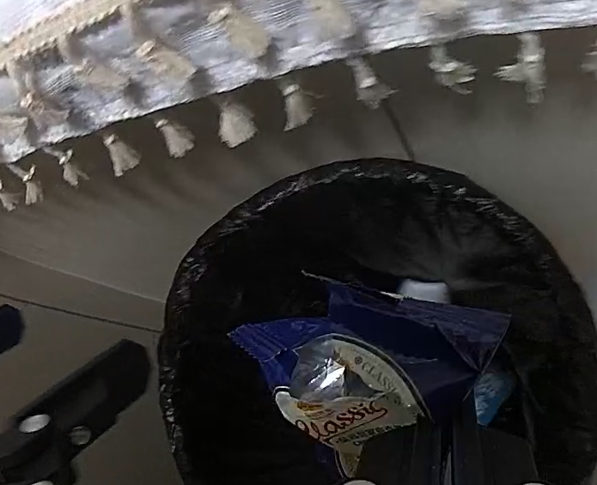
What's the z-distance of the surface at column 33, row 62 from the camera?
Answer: Somewhere near 180 millimeters.
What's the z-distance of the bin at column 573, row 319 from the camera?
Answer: Somewhere near 258 millimeters.
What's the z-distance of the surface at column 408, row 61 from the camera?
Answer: Somewhere near 180 millimeters.
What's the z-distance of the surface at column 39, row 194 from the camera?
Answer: Somewhere near 266 millimeters.
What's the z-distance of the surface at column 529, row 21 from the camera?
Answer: Somewhere near 149 millimeters.
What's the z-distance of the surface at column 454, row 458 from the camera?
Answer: Somewhere near 87 millimeters.
